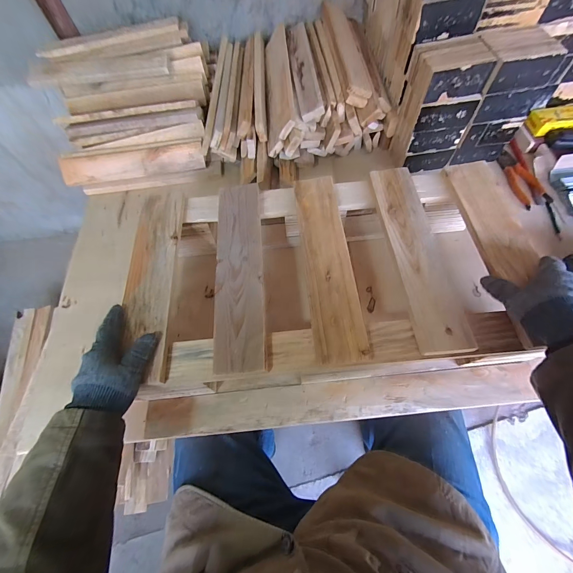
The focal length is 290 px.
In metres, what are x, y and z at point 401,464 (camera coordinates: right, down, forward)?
(0.192, 0.298, 0.492)

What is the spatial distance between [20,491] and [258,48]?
0.970 m

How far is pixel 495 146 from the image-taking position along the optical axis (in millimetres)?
688

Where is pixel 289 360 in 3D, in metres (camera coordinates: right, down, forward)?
(0.004, 0.106, 0.419)

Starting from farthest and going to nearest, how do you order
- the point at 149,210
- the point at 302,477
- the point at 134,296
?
the point at 302,477 → the point at 149,210 → the point at 134,296

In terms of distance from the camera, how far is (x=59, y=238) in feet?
4.961

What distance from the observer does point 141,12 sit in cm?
78.4

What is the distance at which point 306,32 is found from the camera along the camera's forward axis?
2.483 ft

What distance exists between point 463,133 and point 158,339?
0.735 meters

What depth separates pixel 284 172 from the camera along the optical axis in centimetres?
69.3

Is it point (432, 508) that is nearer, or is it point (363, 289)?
point (432, 508)

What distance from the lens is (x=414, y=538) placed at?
0.408 m

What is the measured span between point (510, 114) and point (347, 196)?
1.297ft

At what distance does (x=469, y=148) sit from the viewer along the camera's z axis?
680mm

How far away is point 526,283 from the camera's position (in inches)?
16.91

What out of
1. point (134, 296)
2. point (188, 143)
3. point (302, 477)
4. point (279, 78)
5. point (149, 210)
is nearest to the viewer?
point (134, 296)

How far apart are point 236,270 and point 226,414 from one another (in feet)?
0.788

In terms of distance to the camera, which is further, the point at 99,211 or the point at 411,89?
the point at 99,211

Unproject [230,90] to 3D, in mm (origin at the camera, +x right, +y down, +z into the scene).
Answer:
(-137, -480, 718)

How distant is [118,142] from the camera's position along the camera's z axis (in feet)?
2.475

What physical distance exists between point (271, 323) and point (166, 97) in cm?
65.7

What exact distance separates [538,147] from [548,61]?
0.240m
